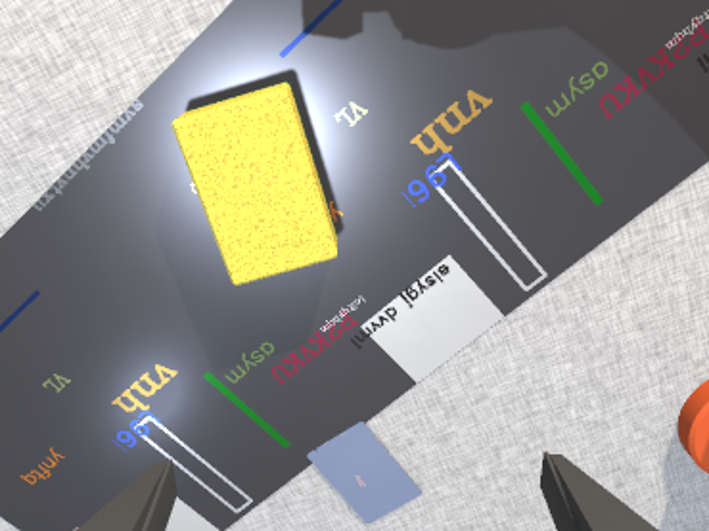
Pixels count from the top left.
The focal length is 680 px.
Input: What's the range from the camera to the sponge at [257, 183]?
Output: 40.8 centimetres
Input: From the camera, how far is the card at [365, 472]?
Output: 53.3 centimetres
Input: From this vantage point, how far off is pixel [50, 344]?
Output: 48.4 centimetres
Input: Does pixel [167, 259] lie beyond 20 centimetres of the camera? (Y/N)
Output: Y
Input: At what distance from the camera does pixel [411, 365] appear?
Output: 50.0 centimetres
